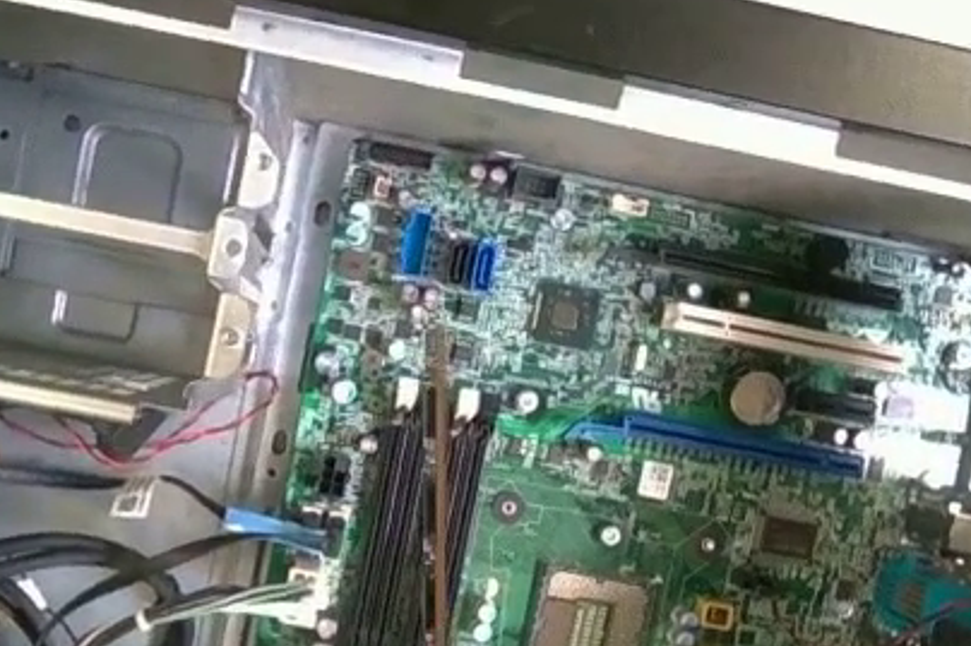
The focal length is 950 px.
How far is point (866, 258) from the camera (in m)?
0.34
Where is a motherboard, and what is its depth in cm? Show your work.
Location: (707, 399)
Edge pixels: (294, 443), (927, 564)
Span in pixels = √((927 - 294)² + (564 - 443)²) = 644 px
Physical span ≈ 23.5 cm
Depth = focal length · physical span / span in pixels = 950 · 23.5 / 644 = 34.7 cm
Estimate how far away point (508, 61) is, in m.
0.18
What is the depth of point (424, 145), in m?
0.34
